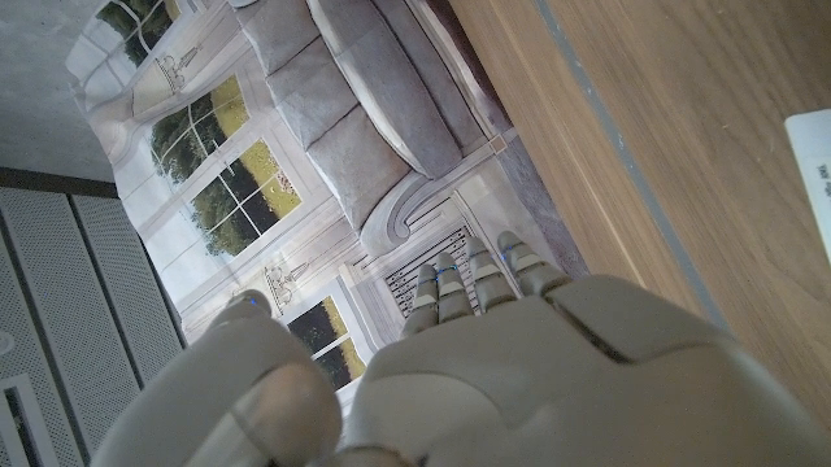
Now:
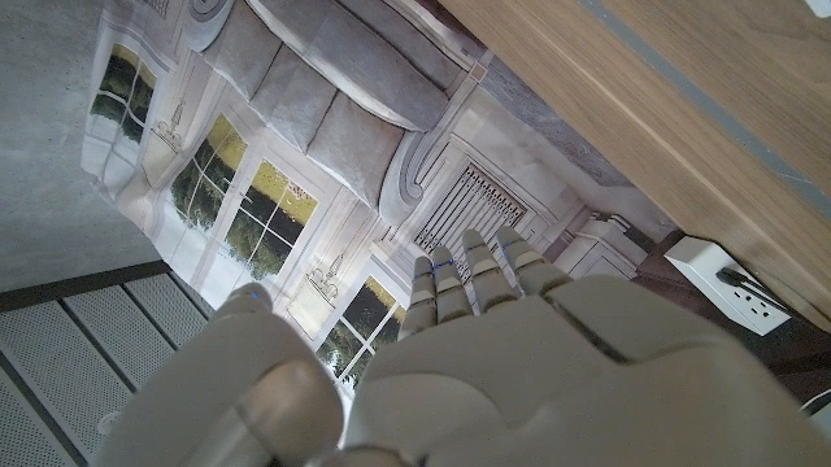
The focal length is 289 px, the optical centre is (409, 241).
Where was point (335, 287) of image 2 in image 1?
[290, 293]
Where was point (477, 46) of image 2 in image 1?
[504, 119]
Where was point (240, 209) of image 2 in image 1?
[219, 177]
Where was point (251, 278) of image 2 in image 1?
[205, 251]
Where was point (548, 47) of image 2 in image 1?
[570, 157]
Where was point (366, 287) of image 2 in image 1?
[322, 306]
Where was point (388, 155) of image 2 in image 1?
[388, 185]
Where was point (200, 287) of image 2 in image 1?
[147, 238]
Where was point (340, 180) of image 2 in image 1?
[332, 190]
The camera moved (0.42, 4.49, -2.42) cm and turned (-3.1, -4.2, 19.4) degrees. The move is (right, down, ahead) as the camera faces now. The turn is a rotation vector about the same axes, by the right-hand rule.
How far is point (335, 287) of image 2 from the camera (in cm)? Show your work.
In image 1: (290, 293)
Lens distortion: small
With the camera's turn undone = (290, 293) rotated by (3.1, 4.2, -19.4) degrees = (335, 308)
Disparity in y = 308 − 287 = 21 px
Pixels from centre = 308 − 241 = 67 px
Depth = (focal length × move down − pixels from centre × move ahead) ÷ disparity = (289 × 4.49 − 67 × (-2.42)) ÷ 21 = (1297.61 − (-162.14)) ÷ 21 = 1459.75 ÷ 21 = 69.5 cm
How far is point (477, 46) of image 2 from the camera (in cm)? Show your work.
In image 1: (504, 119)
Lens distortion: small, but non-square pixels can throw off triangulation
Depth by eye ≈ 53.0 cm
